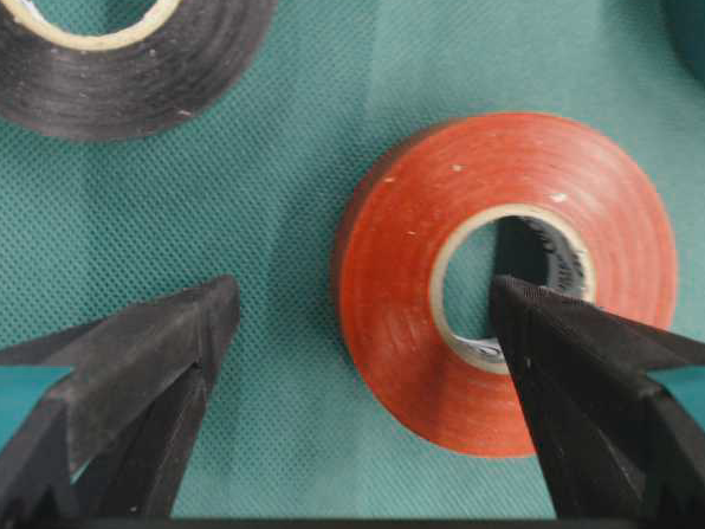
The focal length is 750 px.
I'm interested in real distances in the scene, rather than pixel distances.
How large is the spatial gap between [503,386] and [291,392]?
1.87 inches

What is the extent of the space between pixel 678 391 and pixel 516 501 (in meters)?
0.103

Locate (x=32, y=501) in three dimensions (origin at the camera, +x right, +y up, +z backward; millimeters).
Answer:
(-38, -28, -88)

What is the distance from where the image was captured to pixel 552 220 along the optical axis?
0.158 meters

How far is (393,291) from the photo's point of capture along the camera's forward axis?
0.155m

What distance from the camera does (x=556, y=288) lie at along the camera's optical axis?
0.173 metres

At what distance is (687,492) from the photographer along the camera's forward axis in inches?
3.30

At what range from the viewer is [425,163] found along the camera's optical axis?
0.153 metres

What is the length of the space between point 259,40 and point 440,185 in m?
0.046

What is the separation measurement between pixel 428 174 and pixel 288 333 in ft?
0.159

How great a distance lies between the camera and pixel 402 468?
18.0 centimetres

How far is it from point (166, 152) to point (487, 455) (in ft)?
0.312

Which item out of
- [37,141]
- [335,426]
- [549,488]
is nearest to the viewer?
[549,488]

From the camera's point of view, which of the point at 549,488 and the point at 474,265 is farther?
the point at 474,265

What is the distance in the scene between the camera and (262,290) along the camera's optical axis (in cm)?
16.8

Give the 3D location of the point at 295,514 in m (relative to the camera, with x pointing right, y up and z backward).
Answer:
(-0.013, -0.059, -0.176)

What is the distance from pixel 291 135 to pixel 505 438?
8.1cm

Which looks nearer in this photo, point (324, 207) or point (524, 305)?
point (524, 305)

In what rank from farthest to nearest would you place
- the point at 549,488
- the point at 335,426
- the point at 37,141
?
1. the point at 335,426
2. the point at 37,141
3. the point at 549,488

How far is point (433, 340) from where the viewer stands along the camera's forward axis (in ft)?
0.517

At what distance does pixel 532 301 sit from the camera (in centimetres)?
13.9

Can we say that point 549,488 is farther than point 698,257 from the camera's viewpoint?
No

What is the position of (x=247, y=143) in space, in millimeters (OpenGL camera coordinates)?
(-23, 26, -163)
